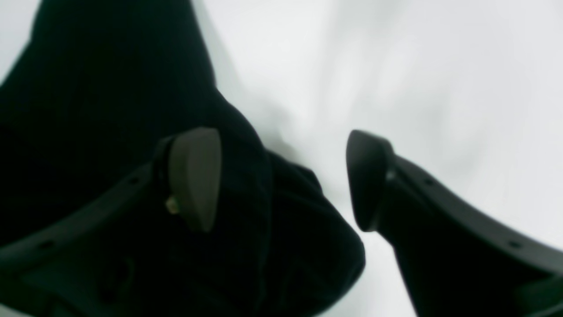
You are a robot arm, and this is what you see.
how far away is the spot at (433,100) from the camera in this shot
Measure in centimetres.
~19.6 centimetres
how far the spot at (490,141) from the spot at (466,60)
Measure in centimetres.
~6.9 centimetres
Give me the depth of the spot at (500,81). Measure in centimetres.
~19.5 centimetres
In this photo, does the spot at (490,141) lie less than 39 centimetres from the point the shot was taken from? Write 1 for yes and 0 for no.
1
What distance separates the spot at (456,84) from the camera in centimetres?
~19.6 centimetres
